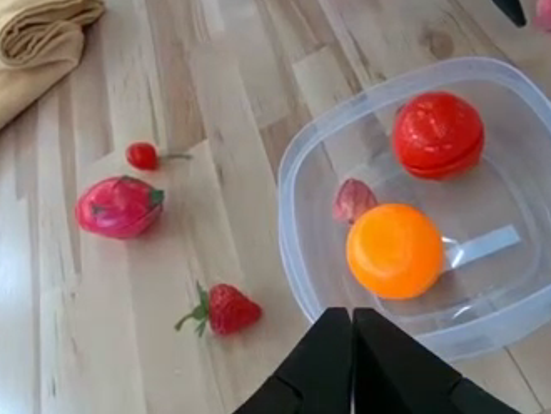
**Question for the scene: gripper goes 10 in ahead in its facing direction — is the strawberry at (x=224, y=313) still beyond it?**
No.

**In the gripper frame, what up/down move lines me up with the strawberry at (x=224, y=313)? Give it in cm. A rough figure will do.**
In gripper coordinates, the vertical correction needed to align with the strawberry at (x=224, y=313) is 10 cm down.

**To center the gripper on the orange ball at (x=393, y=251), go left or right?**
To reach the orange ball at (x=393, y=251), the hand has to go right.

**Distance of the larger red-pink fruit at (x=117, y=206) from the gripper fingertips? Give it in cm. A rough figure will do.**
Distance from the claw tips to the larger red-pink fruit at (x=117, y=206) is estimated at 33 cm.

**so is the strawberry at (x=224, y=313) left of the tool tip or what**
Yes.

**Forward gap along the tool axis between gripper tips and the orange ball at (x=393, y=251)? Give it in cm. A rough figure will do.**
Along the tool axis, the orange ball at (x=393, y=251) sits beyond the tool tip by 17 cm.

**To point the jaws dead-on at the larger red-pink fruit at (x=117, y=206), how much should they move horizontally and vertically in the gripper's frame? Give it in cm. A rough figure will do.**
The alignment correction needed for the larger red-pink fruit at (x=117, y=206) in the gripper's frame is 15 cm left and 6 cm down.

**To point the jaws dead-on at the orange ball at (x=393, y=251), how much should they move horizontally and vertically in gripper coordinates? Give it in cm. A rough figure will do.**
In the gripper frame, pointing the fingers straight at the orange ball at (x=393, y=251) calls for a shift of 3 cm right and 5 cm down.

